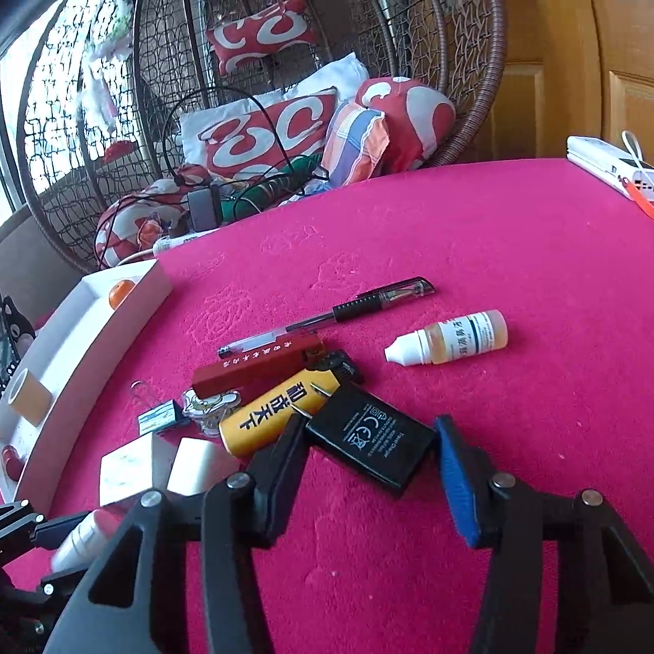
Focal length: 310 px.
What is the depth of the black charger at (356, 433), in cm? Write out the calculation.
Real span ~ 2.7 cm
Edge pixels: (340, 461), (379, 398)
Span in the image = sqrt((379 - 340)**2 + (461 - 398)**2) = 74 px
Depth = focal length * real span / span in the image = 310 * 2.7 / 74 = 11.3 cm
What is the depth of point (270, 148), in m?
0.63
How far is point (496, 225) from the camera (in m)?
0.23
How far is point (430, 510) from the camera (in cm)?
10.9
